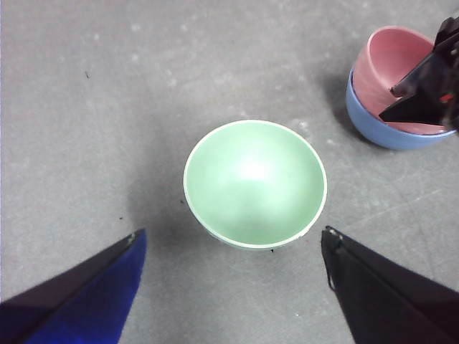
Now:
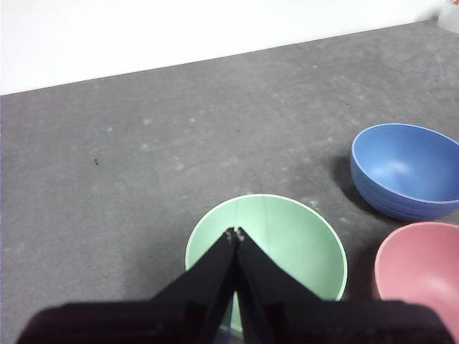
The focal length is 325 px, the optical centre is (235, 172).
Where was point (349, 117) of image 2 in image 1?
[350, 29]
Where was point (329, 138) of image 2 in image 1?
[326, 54]
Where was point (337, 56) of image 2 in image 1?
out of view
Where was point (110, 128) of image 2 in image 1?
[97, 36]
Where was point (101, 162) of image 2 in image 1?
[92, 75]
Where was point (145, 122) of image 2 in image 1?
[134, 28]
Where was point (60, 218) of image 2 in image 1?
[60, 135]
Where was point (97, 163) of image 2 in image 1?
[88, 76]
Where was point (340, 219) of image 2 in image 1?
[327, 141]
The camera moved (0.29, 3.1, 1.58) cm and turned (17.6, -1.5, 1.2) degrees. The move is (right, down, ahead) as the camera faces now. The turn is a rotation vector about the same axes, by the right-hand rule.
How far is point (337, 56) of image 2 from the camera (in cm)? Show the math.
In image 1: out of view, so can't triangulate
Depth ≈ 81.0 cm
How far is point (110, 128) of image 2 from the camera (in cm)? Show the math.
In image 1: (97, 36)
Lens distortion: small
Without the rotation = (97, 36) rotated by (-17.6, 1.5, -1.2) degrees = (115, 146)
Parallax in y = 146 − 128 = 18 px
Pixels from centre = 146 − 172 = -26 px
Depth = (focal length × move down − pixels from centre × move ahead) ÷ parallax = (325 × 3.1 − (-26) × 1.58) ÷ 18 = (1007.5 − (-41.08)) ÷ 18 = 1048.58 ÷ 18 = 58.3 cm
